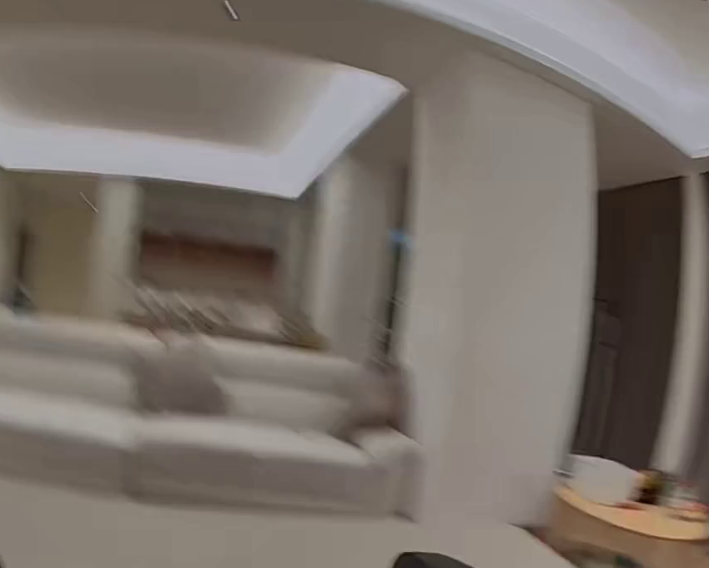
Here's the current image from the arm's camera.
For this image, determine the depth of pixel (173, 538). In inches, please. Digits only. 35.4
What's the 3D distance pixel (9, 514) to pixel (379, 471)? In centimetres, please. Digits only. 166.8
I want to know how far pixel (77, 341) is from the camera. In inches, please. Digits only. 90.9
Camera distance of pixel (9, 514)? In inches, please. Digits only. 30.0
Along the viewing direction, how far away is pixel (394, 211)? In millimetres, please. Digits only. 4280
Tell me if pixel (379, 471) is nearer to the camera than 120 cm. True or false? False.
